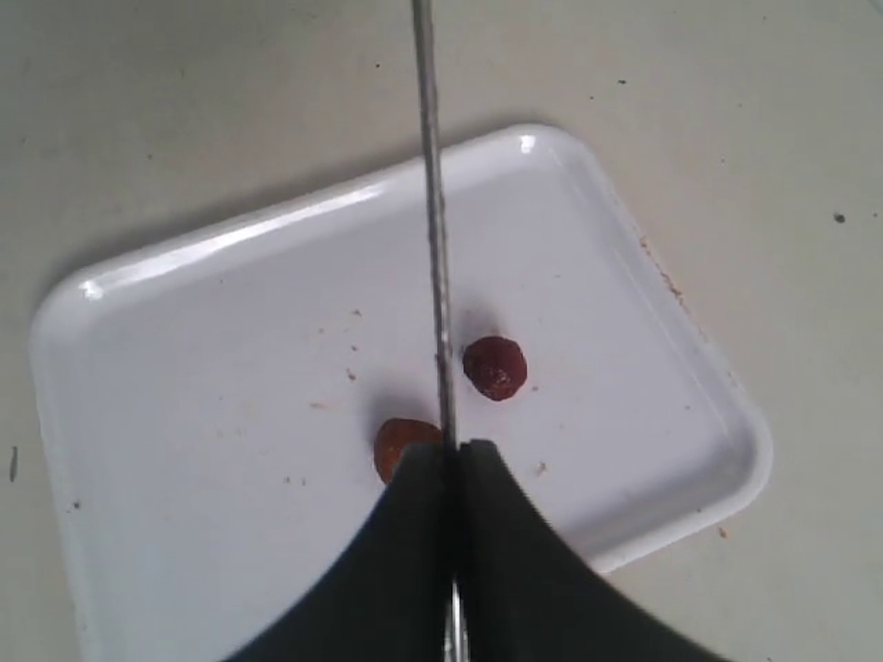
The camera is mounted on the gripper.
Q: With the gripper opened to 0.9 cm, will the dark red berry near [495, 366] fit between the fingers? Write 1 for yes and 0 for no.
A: 0
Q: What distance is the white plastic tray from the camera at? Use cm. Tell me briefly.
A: Depth: 28.0 cm.
